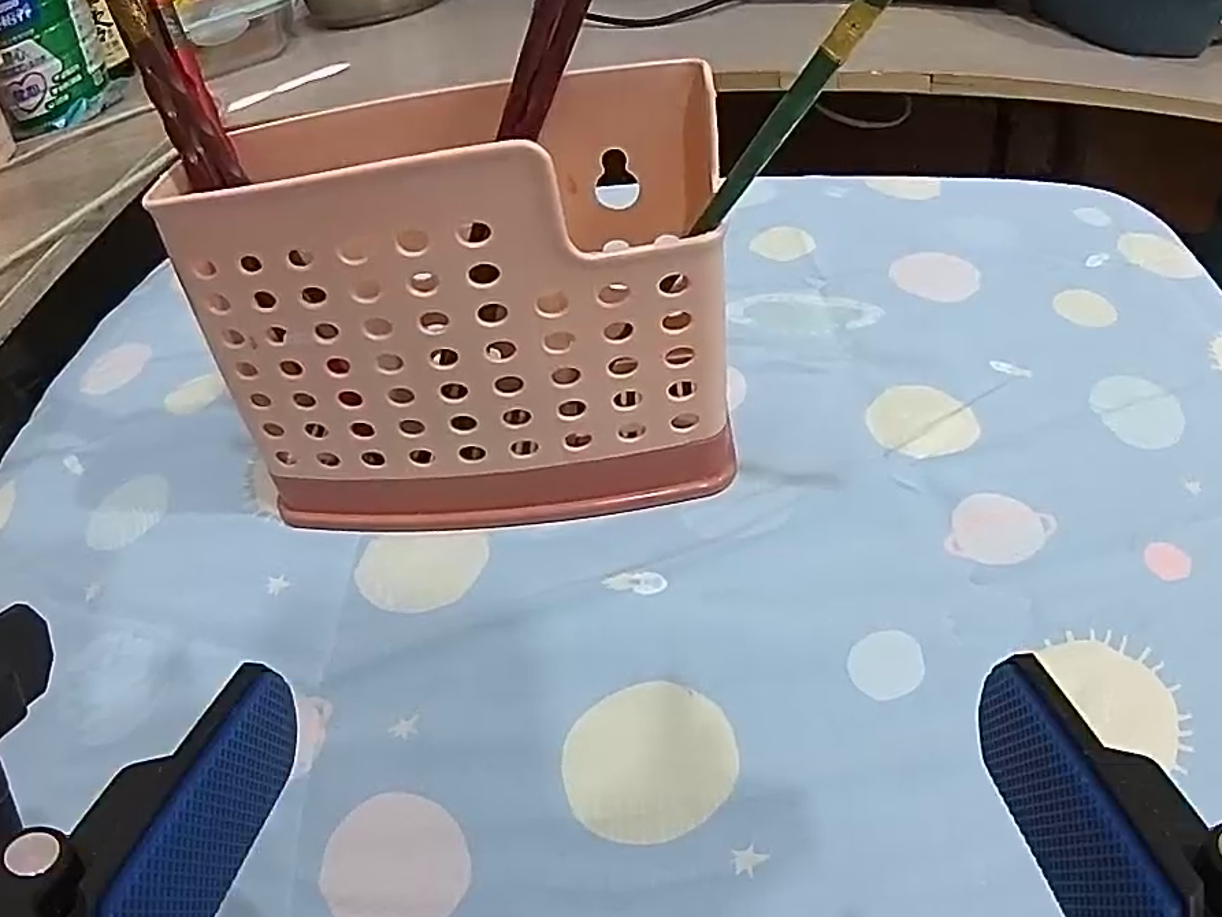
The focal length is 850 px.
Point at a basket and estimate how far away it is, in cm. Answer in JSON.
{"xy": [455, 329], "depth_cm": 26.1}
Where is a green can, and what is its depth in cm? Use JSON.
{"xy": [52, 82], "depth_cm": 64.9}
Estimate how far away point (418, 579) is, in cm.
29.7
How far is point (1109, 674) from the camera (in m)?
0.237
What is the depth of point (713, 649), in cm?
26.5
